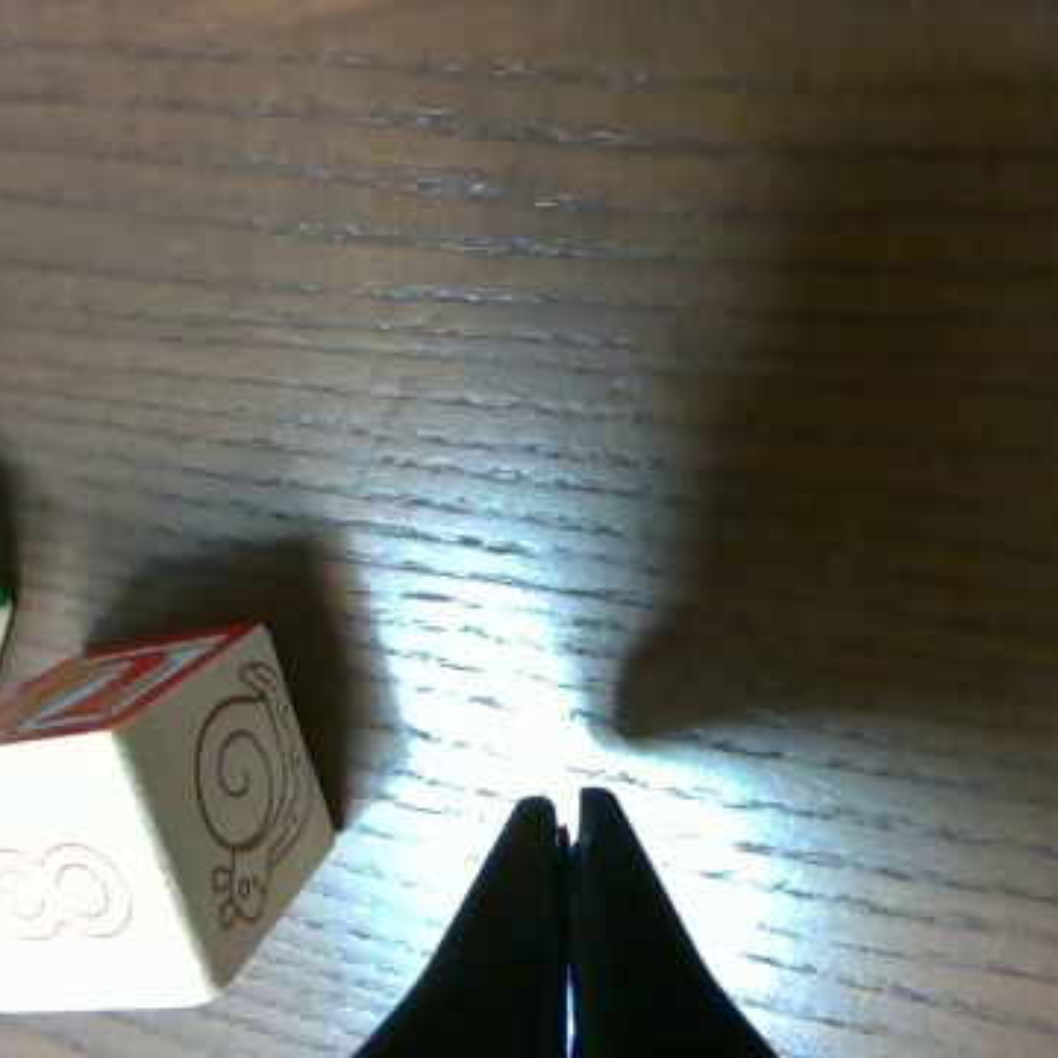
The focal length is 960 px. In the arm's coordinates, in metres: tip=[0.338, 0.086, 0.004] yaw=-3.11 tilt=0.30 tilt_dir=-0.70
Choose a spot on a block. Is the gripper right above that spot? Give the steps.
Block: pixel (124, 833)
Where the gripper would land: (581, 793)
Offset right in the image ≈ -0.039 m
Offset up in the image ≈ 0.005 m, after correcting for the viewing angle (in raw pixels, the point is below the landing spot)
Image right, in the arm's axes = (cos(yaw), sin(yaw)) = (cos(-3.11), sin(-3.11)) = (-1.000, -0.032)
Image up, in the arm's axes = (-sin(yaw), cos(yaw)) = (0.032, -1.000)
Move = offset right × image right + offset up × image up = -0.039 × (-1.000, -0.032) + 0.005 × (0.032, -1.000) = (0.039, -0.004) m
Target = tip + move = (0.338, 0.086) + (0.039, -0.004) = (0.377, 0.082) m
Length of the move = √(0.039² + (-0.004)²) = 0.039 m
Lined up (within 0.02 m)? 0.039 ≥ 0.02, so no
